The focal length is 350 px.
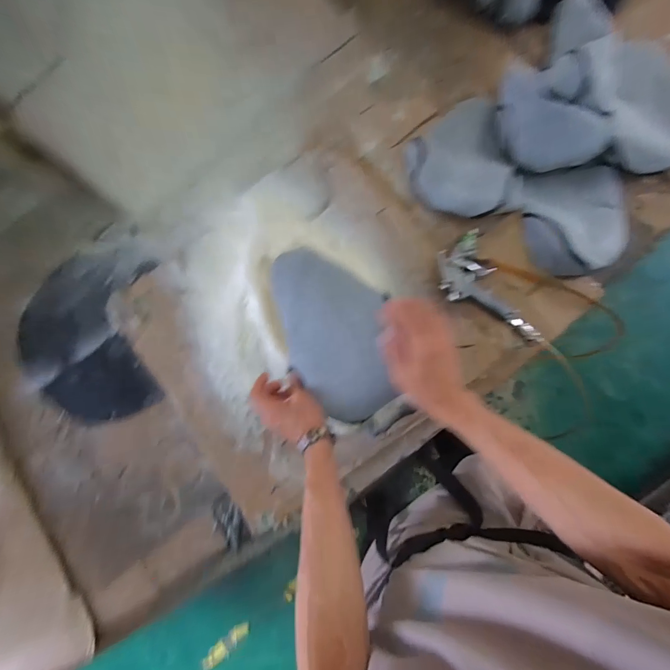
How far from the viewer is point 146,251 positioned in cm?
72.5

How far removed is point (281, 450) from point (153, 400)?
0.895 feet

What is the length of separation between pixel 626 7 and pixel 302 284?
0.946m

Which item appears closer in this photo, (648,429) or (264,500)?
(264,500)

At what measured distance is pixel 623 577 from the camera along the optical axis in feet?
1.082

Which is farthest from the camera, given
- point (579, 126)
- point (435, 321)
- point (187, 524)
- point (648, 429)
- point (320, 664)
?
point (648, 429)

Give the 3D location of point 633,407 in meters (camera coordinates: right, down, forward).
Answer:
(1.091, 0.266, 1.291)

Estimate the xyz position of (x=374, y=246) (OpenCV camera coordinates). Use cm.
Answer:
(7.5, -16.7, 66.7)

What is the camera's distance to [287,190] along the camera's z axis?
69.7cm

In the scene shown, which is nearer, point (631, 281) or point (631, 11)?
point (631, 11)

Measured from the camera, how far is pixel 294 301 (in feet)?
1.871

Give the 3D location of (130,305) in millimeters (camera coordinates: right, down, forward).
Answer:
(-407, -59, 704)

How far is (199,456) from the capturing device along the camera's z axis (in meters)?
0.678

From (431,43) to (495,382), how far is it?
2.313ft

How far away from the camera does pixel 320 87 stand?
690 mm

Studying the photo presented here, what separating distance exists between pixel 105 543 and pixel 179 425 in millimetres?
273

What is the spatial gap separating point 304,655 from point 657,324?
1.651 meters

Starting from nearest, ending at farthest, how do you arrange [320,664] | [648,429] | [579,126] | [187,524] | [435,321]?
[320,664] → [435,321] → [579,126] → [187,524] → [648,429]

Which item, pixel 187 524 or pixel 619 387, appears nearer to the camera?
pixel 187 524

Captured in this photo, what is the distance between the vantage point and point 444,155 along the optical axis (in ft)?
2.210

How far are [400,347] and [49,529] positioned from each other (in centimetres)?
76.2

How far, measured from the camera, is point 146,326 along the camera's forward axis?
0.707 meters

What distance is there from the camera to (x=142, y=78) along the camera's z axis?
2.118 feet
